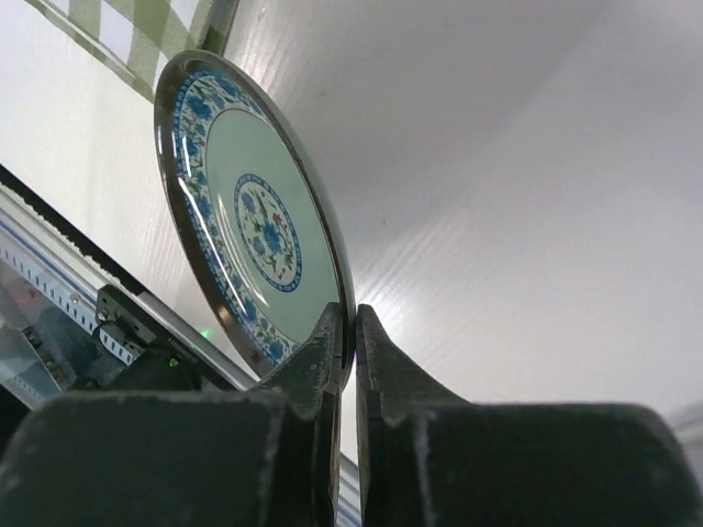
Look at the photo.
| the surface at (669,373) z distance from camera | 20.5 cm. |
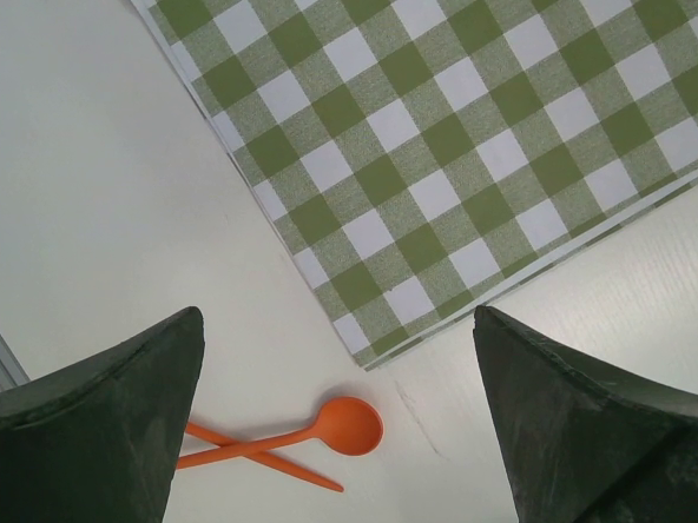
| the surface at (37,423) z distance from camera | 6.8 cm. |
